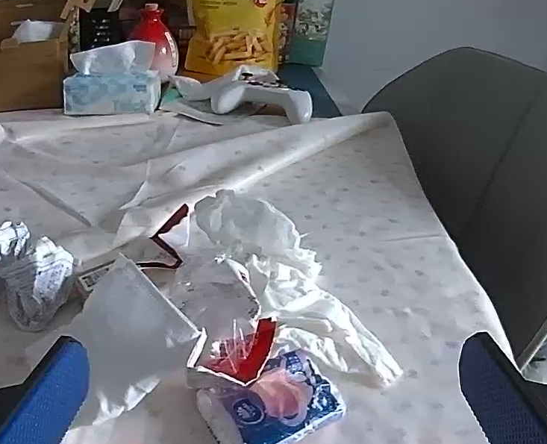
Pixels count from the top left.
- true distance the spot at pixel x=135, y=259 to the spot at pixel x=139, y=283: 12.2 centimetres
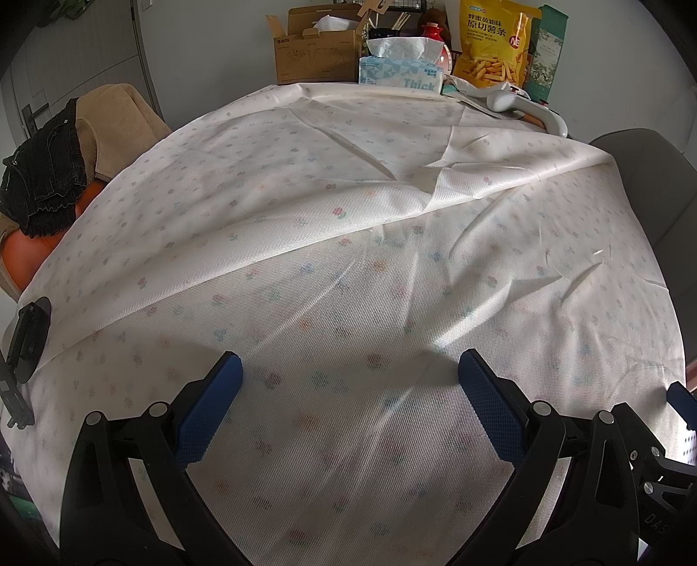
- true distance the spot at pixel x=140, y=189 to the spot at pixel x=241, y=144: 12.3 centimetres
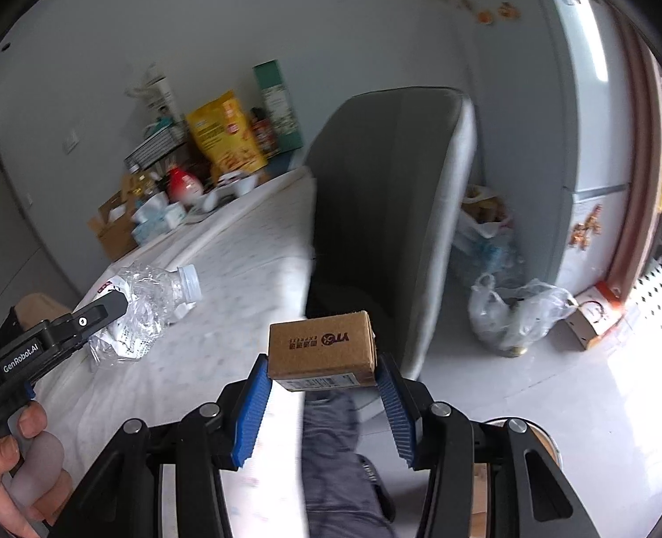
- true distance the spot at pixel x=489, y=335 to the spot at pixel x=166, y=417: 97.0 centimetres
